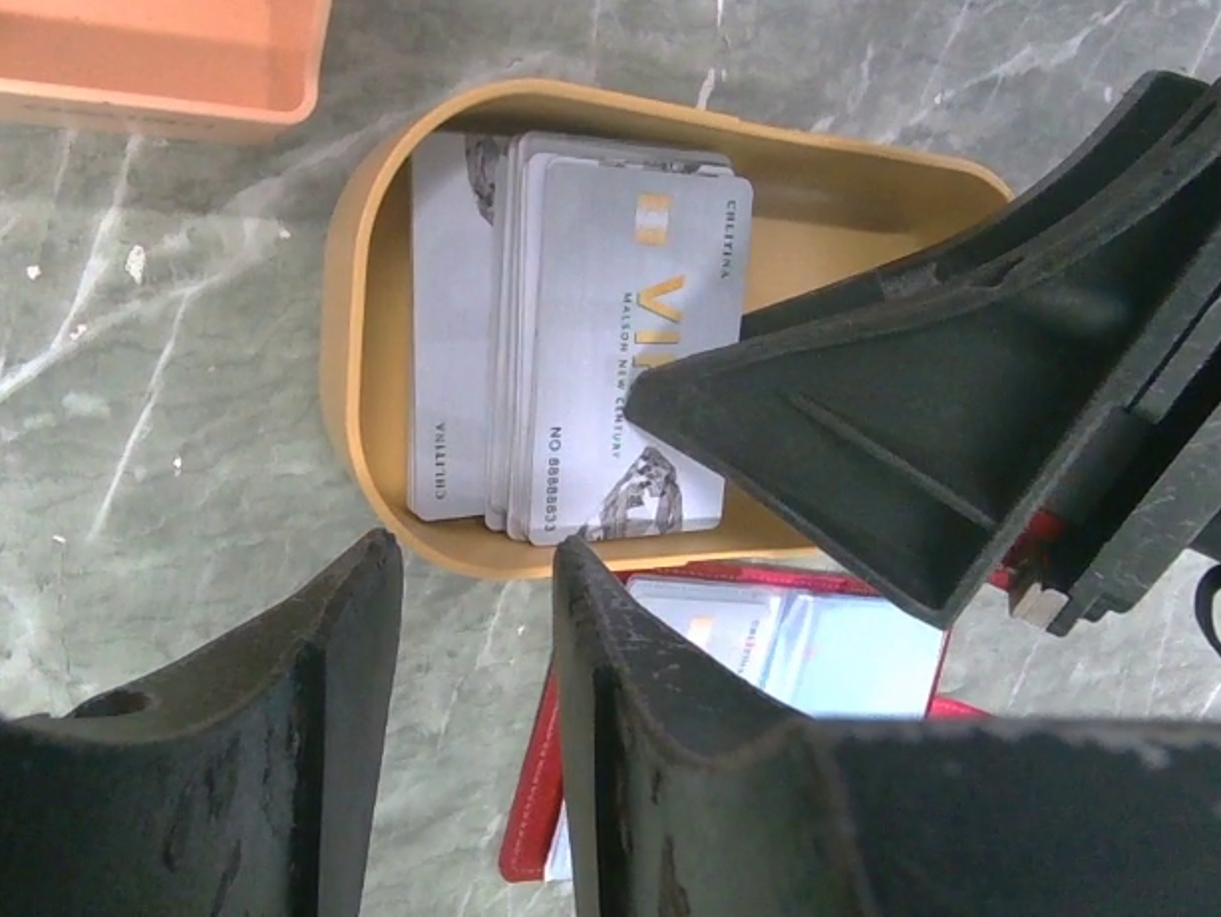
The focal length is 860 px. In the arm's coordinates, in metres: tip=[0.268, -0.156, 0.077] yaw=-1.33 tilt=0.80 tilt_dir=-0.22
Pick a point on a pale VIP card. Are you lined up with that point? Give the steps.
Pale VIP card: pixel (645, 229)
Spot straight below the gripper: (389, 482)
Error right in the image ≈ 0.055 m
Error up in the image ≈ 0.056 m
Image right, in the arm's axes = (cos(yaw), sin(yaw)) = (cos(-1.33), sin(-1.33)) = (0.238, -0.971)
Image up, in the arm's axes = (-sin(yaw), cos(yaw)) = (0.971, 0.238)
Move = error right × image right + error up × image up = 0.055 × (0.238, -0.971) + 0.056 × (0.971, 0.238) = (0.067, -0.040) m
Target = tip + move = (0.268, -0.156) + (0.067, -0.040) = (0.335, -0.196) m
Distance to move = √(0.067² + (-0.040)²) = 0.078 m
Lined up (within 0.02 m)? 0.078 ≥ 0.02, so no
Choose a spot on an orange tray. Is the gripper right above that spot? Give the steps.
Orange tray: pixel (164, 50)
Spot straight below the gripper: (389, 482)
Error right in the image ≈ -0.043 m
Error up in the image ≈ 0.091 m
Image right, in the arm's axes = (cos(yaw), sin(yaw)) = (cos(-1.33), sin(-1.33)) = (0.238, -0.971)
Image up, in the arm's axes = (-sin(yaw), cos(yaw)) = (0.971, 0.238)
Move = error right × image right + error up × image up = -0.043 × (0.238, -0.971) + 0.091 × (0.971, 0.238) = (0.078, 0.063) m
Target = tip + move = (0.268, -0.156) + (0.078, 0.063) = (0.346, -0.093) m
Distance to move = √(0.078² + 0.063²) = 0.100 m
Lined up (within 0.02 m)? 0.100 ≥ 0.02, so no
